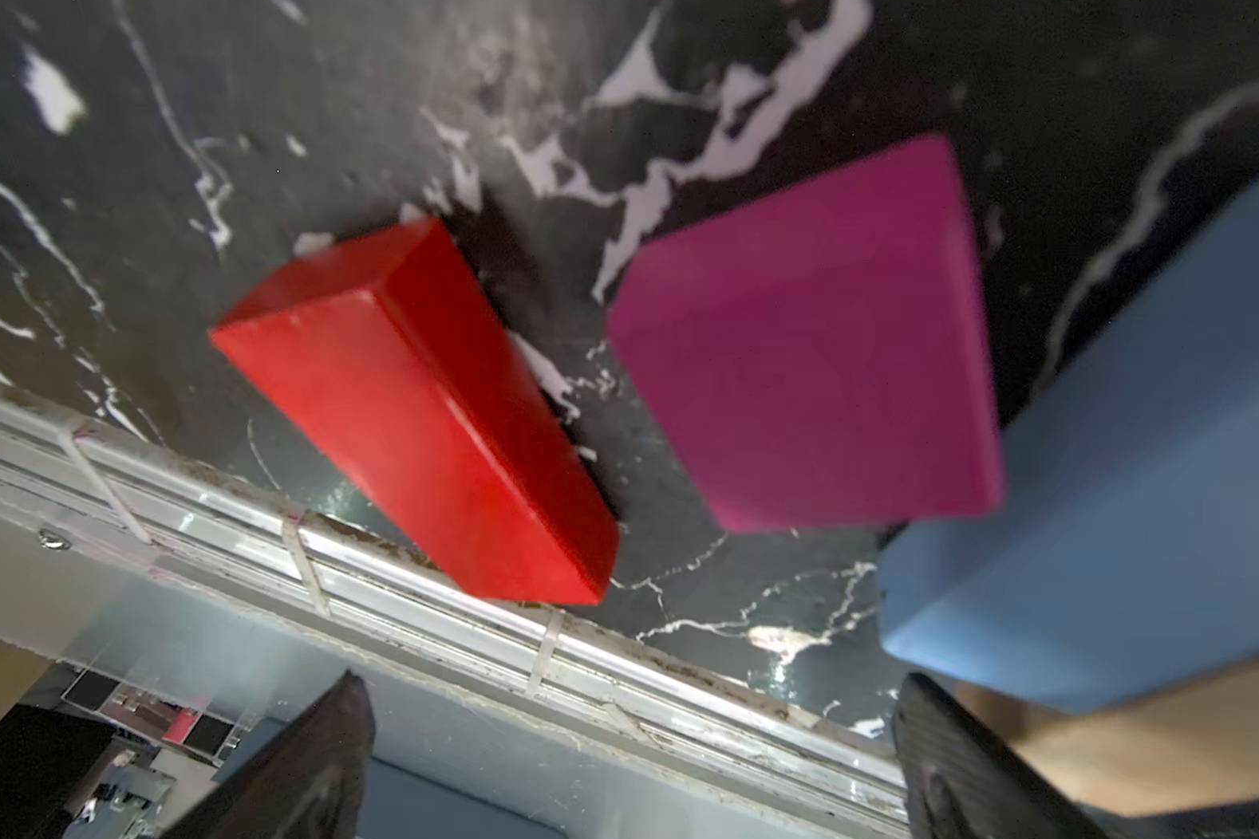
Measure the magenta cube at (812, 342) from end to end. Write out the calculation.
Real size ≈ 2.9 cm
Opposite edges: (626, 365), (984, 321)
Size in the image = √((984 − 626)² + (365 − 321)²) = 361 px
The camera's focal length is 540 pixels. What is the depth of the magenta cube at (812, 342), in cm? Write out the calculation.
Depth = focal length × real size / size in the image = 540 × 2.9 / 361 = 4.3 cm
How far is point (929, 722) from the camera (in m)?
0.088
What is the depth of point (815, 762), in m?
0.165
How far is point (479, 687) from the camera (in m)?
0.191
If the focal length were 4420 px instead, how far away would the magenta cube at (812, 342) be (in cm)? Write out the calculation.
Depth = focal length × real size / size in the image = 4420 × 2.9 / 361 = 35.5 cm
